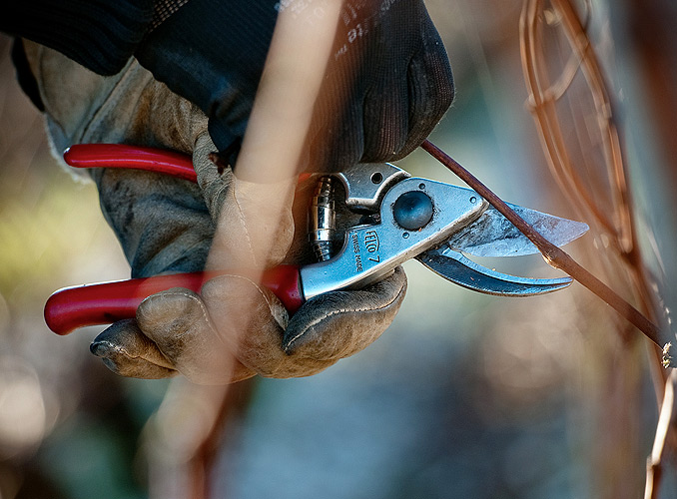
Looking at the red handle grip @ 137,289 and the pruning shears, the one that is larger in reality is the pruning shears.
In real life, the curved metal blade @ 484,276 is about 5.9 cm long.
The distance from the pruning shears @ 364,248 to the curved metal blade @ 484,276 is 4.7 cm.
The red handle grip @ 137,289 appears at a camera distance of 38.2 cm.
